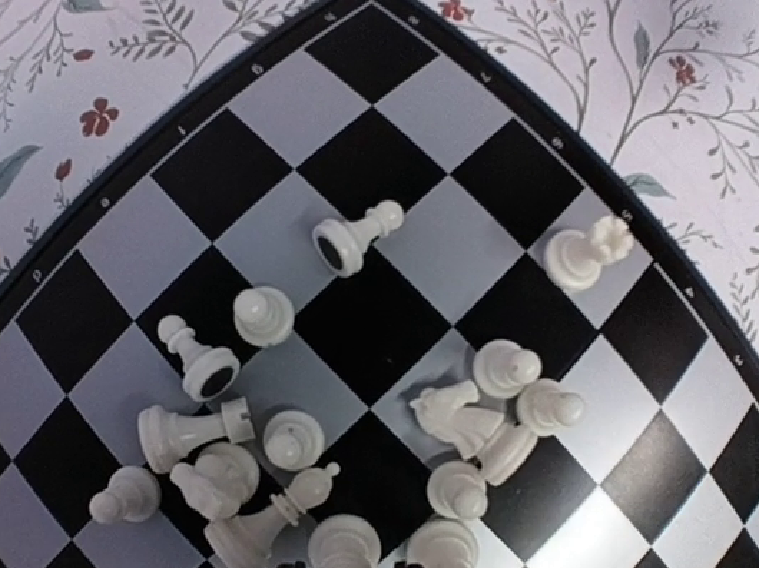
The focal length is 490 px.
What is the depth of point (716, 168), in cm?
15.4
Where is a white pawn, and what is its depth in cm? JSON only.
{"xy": [342, 242], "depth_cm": 11.7}
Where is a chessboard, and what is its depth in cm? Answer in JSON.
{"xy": [637, 542], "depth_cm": 12.4}
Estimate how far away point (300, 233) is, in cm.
13.2
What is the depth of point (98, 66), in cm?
15.6
